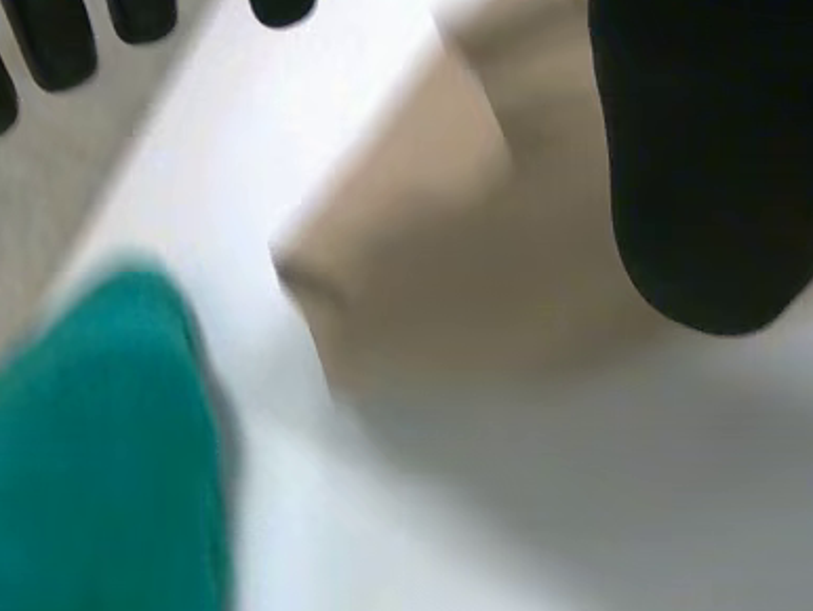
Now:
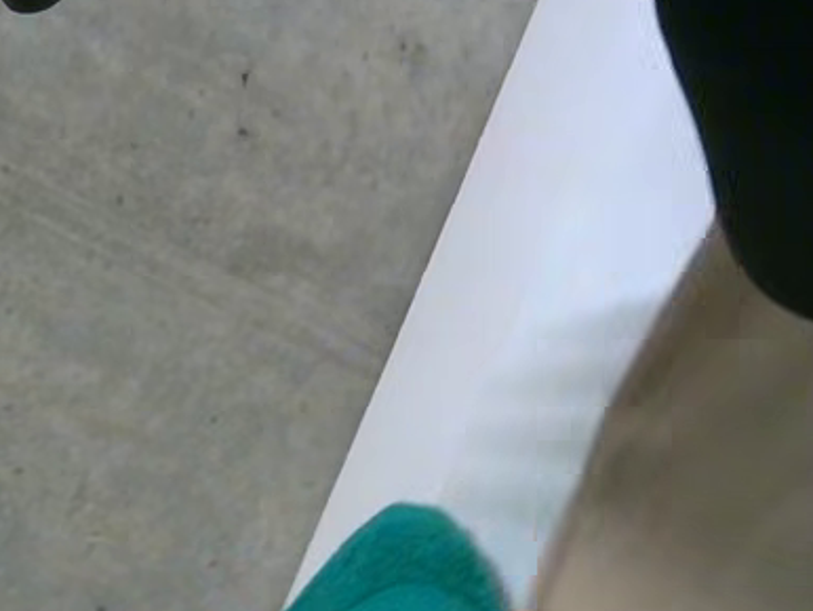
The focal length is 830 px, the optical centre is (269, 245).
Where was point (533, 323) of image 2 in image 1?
[243, 136]
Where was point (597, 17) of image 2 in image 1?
out of view
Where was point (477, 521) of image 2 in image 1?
[182, 276]
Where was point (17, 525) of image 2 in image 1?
out of view
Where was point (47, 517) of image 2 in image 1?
out of view
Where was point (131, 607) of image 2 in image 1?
out of view
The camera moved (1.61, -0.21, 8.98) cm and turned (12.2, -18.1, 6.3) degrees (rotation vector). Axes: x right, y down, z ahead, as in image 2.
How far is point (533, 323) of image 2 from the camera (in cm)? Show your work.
Match in image 1: (243, 136)
Lens distortion: small
Without the rotation = (243, 136) rotated by (-12.2, 18.1, -6.3) degrees = (509, 303)
Disparity in x = 509 − 533 = -24 px
Pixels from centre = 509 − 269 = 240 px
Depth = (focal length × move right − pixels from centre × move ahead) ÷ disparity = (830 × 1.61 − 240 × 8.98) ÷ (-24) = (1336.3 − 2155.2) ÷ (-24) = -818.9 ÷ (-24) = 34.1 cm
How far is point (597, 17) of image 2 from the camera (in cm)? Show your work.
Match in image 1: out of view, so can't triangulate
Estimated depth ≈ 45.7 cm
